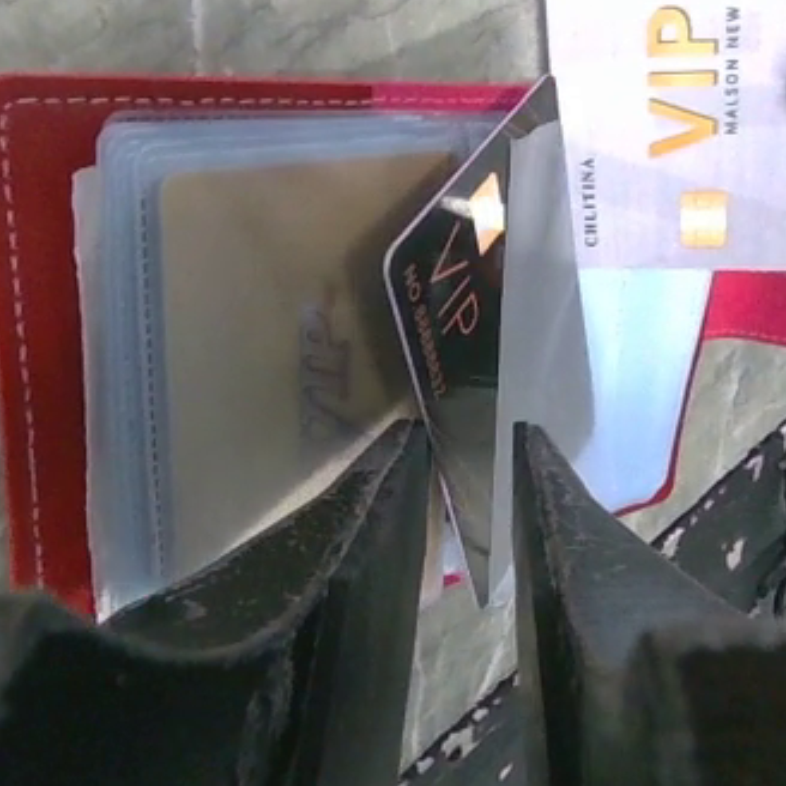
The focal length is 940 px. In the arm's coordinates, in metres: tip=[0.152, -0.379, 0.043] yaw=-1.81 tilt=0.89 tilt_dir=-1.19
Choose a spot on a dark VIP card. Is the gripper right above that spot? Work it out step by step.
Dark VIP card: at (446, 255)
Where the gripper would land: (455, 421)
Error right in the picture ≈ 0.000 m
Error up in the picture ≈ 0.030 m
Picture right, in the arm's axes = (cos(yaw), sin(yaw)) = (cos(-1.81), sin(-1.81)) = (-0.237, -0.972)
Picture up, in the arm's axes = (-sin(yaw), cos(yaw)) = (0.972, -0.237)
Move = error right × picture right + error up × picture up = 0.000 × (-0.237, -0.972) + 0.030 × (0.972, -0.237) = (0.029, -0.007) m
New position = tip + move = (0.152, -0.379) + (0.029, -0.007) = (0.181, -0.386) m
Distance to move = √(0.029² + (-0.007)²) = 0.030 m
Lined up (within 0.02 m)? 0.030 ≥ 0.02, so no
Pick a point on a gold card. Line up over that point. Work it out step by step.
Gold card: at (286, 375)
Where the gripper would land: (455, 421)
Error right in the picture ≈ -0.024 m
Error up in the picture ≈ 0.014 m
Picture right, in the arm's axes = (cos(yaw), sin(yaw)) = (cos(-1.81), sin(-1.81)) = (-0.237, -0.972)
Picture up, in the arm's axes = (-sin(yaw), cos(yaw)) = (0.972, -0.237)
Move = error right × picture right + error up × picture up = -0.024 × (-0.237, -0.972) + 0.014 × (0.972, -0.237) = (0.019, 0.020) m
New position = tip + move = (0.152, -0.379) + (0.019, 0.020) = (0.171, -0.359) m
Distance to move = √(0.019² + 0.020²) = 0.028 m
Lined up already (within 0.02 m)? 0.028 ≥ 0.02, so no
